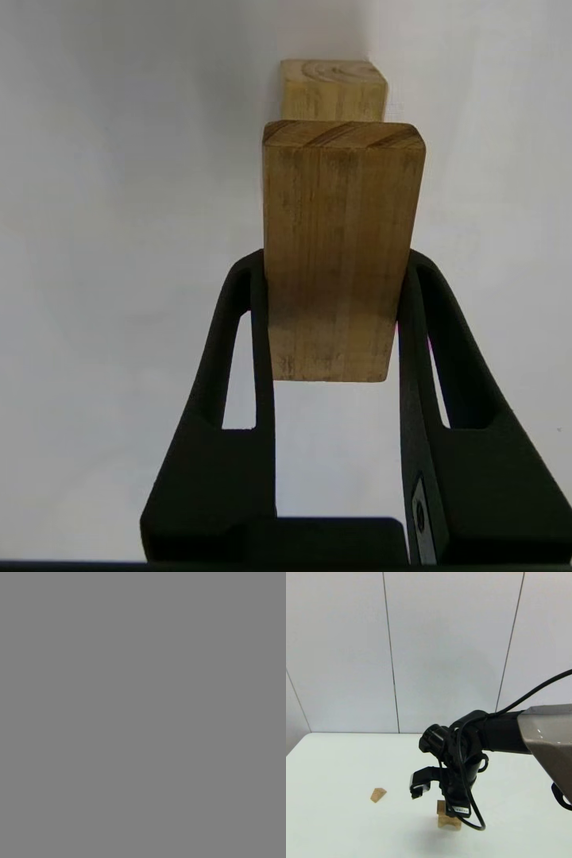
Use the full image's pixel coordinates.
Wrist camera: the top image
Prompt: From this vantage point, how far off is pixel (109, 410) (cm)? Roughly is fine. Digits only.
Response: 26

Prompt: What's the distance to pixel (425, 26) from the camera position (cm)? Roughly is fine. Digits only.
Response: 17

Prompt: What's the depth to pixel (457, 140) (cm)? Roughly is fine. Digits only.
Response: 20

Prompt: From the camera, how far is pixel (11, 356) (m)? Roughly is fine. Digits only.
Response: 0.24

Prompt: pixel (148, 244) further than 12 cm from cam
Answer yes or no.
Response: yes

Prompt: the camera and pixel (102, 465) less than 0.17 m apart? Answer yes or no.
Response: no

